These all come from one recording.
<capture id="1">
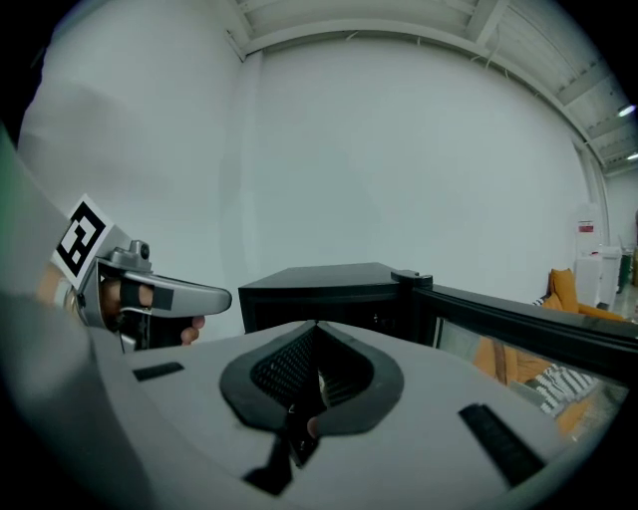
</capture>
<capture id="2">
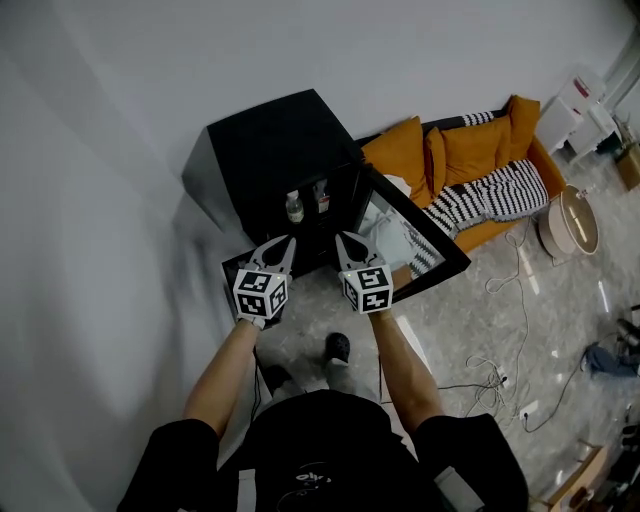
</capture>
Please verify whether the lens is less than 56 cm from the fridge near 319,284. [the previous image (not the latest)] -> yes
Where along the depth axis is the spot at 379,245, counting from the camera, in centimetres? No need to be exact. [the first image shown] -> approx. 59 cm
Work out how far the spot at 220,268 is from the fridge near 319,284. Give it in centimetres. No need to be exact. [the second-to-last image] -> approx. 58 cm
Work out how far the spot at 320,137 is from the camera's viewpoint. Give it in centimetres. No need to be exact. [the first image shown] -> approx. 60 cm
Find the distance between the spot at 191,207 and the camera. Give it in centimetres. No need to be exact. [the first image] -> approx. 49 cm
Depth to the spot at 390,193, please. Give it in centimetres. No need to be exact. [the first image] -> approx. 57 cm
